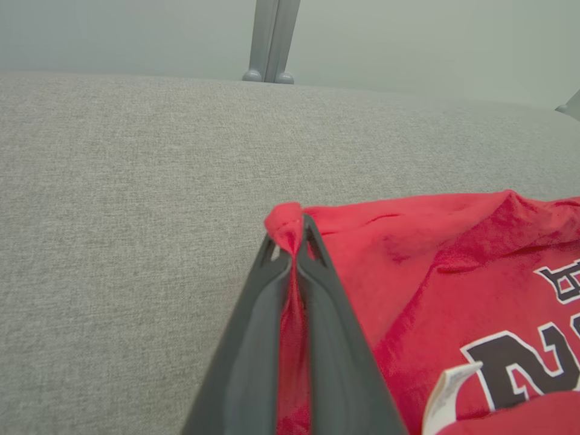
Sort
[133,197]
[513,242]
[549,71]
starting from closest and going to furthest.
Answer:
[133,197] → [513,242] → [549,71]

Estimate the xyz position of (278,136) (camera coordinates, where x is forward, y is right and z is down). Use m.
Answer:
(0.247, -0.009, -0.069)

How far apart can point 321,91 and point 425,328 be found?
261 millimetres

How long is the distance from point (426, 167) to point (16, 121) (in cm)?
32.8

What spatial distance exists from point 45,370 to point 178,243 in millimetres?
79

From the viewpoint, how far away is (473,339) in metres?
0.168

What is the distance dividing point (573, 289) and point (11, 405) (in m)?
0.327

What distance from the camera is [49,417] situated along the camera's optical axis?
109 mm

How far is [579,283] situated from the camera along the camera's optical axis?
21.2 centimetres

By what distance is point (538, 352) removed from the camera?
173 mm

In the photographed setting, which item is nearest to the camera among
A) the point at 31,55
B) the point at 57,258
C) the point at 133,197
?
the point at 57,258

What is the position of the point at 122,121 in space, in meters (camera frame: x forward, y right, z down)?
(0.219, -0.129, -0.075)

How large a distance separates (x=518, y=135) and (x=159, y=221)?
42.9 centimetres

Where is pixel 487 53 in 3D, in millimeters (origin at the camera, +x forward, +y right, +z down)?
(693, 478, -396)

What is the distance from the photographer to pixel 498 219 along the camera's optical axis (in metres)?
0.192

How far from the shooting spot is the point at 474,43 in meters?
0.661

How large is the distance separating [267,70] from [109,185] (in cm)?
51.1

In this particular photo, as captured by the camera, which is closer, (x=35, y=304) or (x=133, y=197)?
(x=35, y=304)

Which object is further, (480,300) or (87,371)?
(480,300)

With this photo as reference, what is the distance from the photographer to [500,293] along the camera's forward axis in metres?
0.191

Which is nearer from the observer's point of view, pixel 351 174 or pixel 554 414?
pixel 554 414

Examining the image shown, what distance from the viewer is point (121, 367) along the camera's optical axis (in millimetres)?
125

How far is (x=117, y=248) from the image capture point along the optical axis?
0.155 metres
